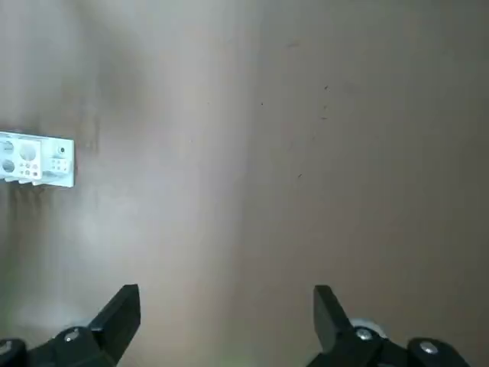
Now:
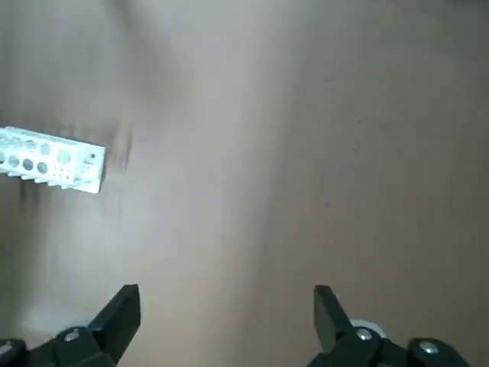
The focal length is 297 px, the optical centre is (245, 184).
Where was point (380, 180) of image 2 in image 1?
[352, 148]
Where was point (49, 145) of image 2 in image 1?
[12, 143]
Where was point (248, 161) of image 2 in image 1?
[217, 142]
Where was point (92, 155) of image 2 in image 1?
[62, 149]
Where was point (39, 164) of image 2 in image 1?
[5, 163]
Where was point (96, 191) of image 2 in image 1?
[71, 185]
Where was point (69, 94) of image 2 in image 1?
[31, 90]
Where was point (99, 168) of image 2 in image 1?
[71, 162]
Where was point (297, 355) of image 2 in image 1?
[285, 330]
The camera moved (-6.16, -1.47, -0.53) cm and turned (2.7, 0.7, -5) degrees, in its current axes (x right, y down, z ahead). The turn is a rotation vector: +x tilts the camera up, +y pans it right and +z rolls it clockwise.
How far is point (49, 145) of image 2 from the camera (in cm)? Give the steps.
Match in image 1: (12, 143)
Lens distortion: small
Without the rotation = (12, 143) rotated by (-2.7, -0.7, 5) degrees = (12, 137)
Shift in x = 12 - 49 = -37 px
Pixels from centre = 12 - 245 = -233 px
Depth = (focal length * move right - pixels from centre * move ahead) / shift = (297 * (-6.16) - (-233) * (-0.53)) / (-37) = (-1829.52 - 123.49) / (-37) = -1953.01 / (-37) = 52.8 cm
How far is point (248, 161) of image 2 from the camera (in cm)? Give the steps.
Match in image 1: (217, 142)
Lens distortion: small
Without the rotation = (217, 142) rotated by (-2.7, -0.7, 5) degrees = (217, 154)
Shift in x = 217 - 248 = -31 px
Pixels from centre = 217 - 245 = -28 px
Depth = (focal length * move right - pixels from centre * move ahead) / shift = (297 * (-6.16) - (-28) * (-0.53)) / (-31) = (-1829.52 - 14.84) / (-31) = -1844.36 / (-31) = 59.5 cm
